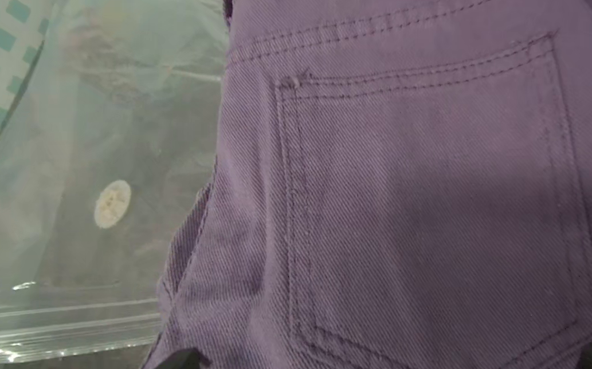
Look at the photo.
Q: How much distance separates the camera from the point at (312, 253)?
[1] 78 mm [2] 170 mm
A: 2
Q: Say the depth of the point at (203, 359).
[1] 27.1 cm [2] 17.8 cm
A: 2
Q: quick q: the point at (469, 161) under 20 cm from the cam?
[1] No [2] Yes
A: 2
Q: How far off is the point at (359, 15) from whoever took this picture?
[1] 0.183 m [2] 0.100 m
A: 1
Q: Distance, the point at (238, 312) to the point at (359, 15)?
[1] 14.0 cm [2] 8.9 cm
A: 1
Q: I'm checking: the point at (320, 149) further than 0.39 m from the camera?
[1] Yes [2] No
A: 2
